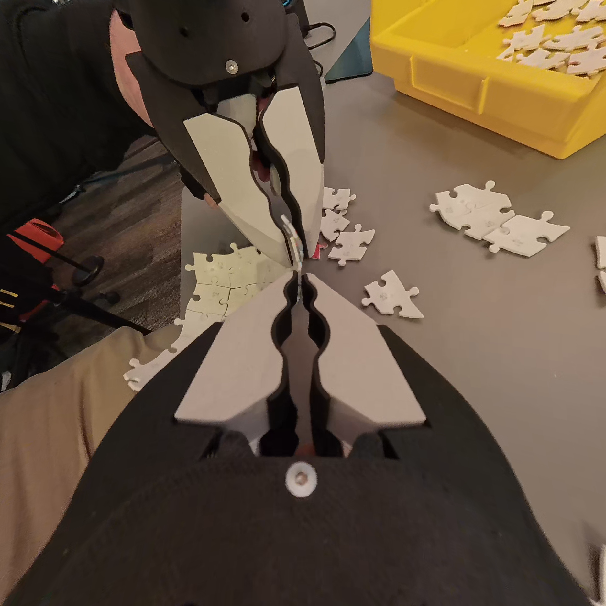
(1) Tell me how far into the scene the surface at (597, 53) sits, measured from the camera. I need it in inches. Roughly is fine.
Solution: 8
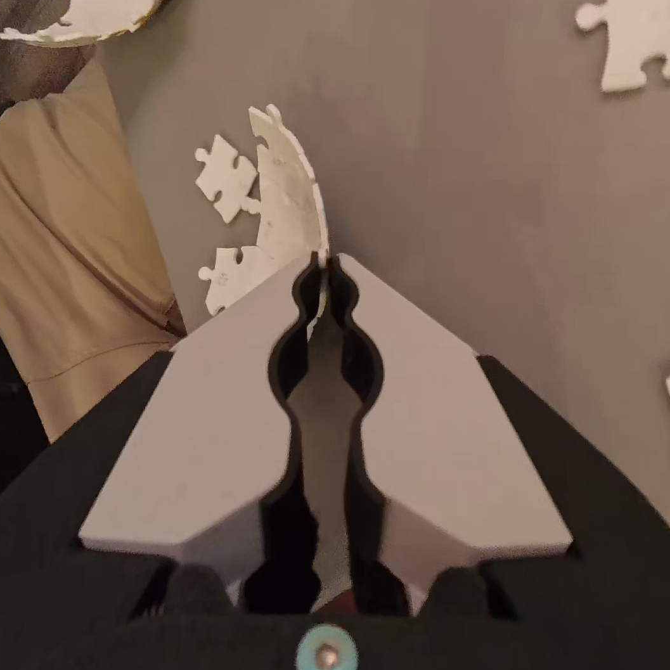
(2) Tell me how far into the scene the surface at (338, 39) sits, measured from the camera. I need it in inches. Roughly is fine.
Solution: 7
